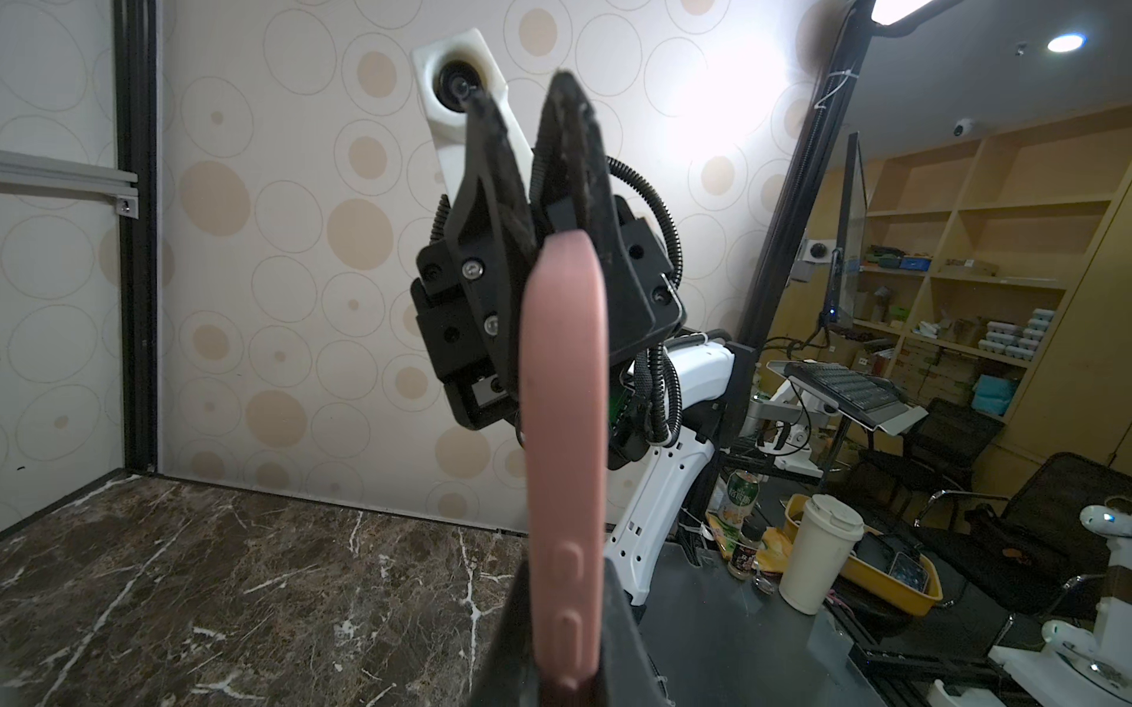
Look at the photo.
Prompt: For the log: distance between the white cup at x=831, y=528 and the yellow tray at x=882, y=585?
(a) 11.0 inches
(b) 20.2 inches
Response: b

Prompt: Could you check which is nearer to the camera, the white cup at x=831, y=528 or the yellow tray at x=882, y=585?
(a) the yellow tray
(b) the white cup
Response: b

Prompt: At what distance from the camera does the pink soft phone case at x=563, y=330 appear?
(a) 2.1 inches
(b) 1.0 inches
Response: a

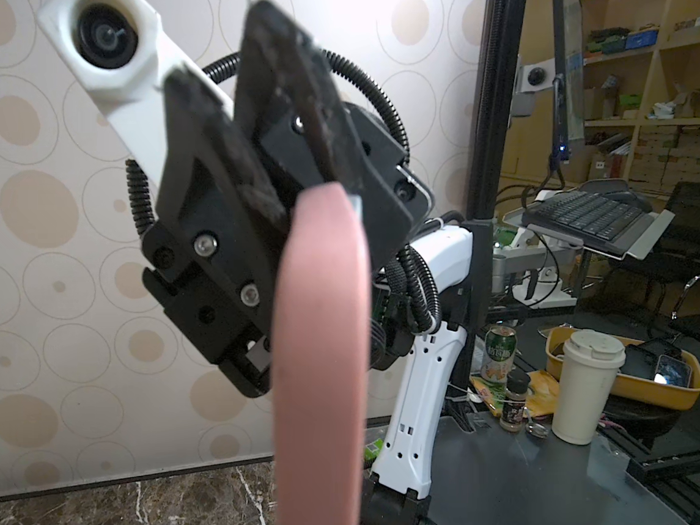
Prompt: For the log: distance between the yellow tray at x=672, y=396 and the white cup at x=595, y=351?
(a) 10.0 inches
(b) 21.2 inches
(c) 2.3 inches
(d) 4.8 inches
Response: b

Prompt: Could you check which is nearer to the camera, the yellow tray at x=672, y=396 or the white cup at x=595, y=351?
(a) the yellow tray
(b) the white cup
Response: b

